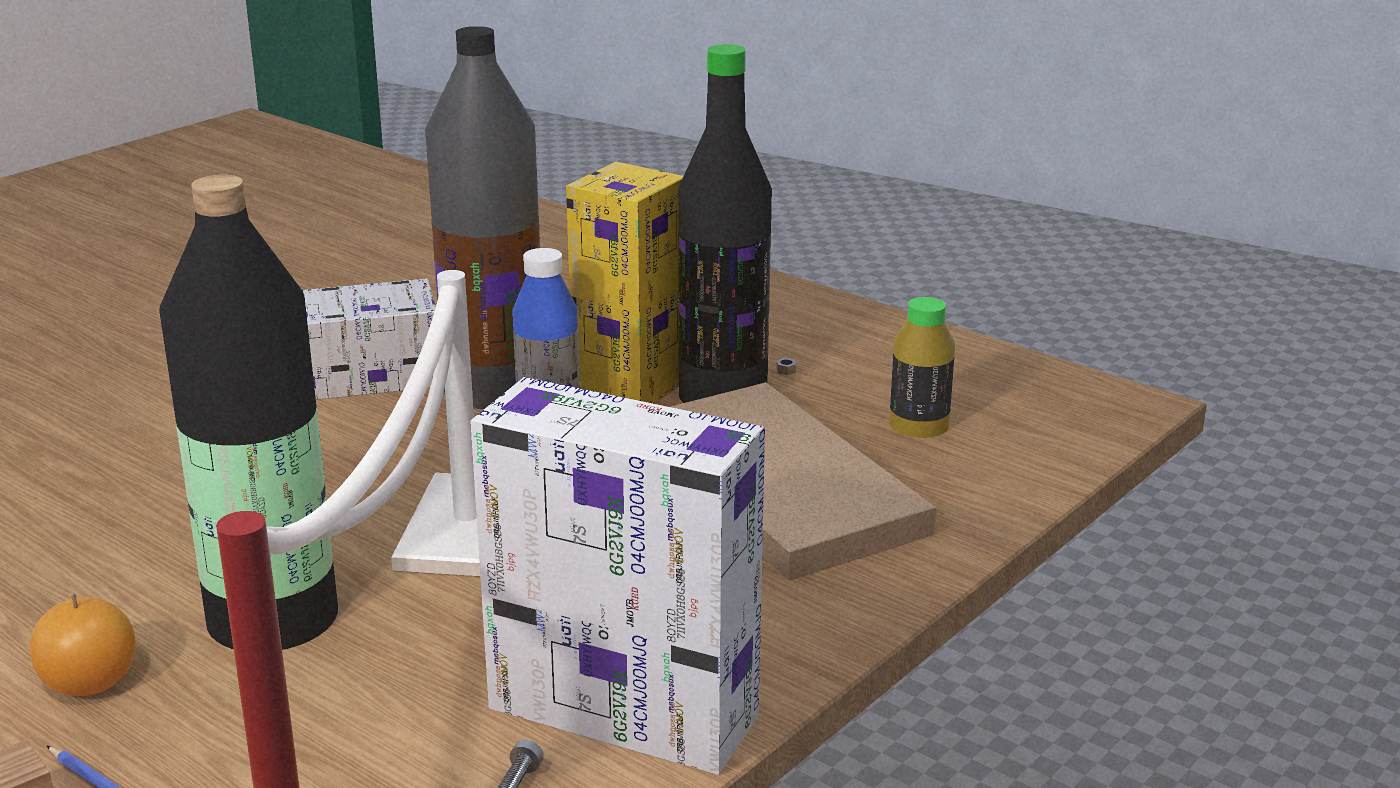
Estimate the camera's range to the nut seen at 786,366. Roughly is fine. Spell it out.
one hundred fifty-one centimetres

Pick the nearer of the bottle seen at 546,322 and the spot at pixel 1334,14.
the bottle seen at 546,322

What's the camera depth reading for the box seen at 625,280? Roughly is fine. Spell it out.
one hundred forty-one centimetres

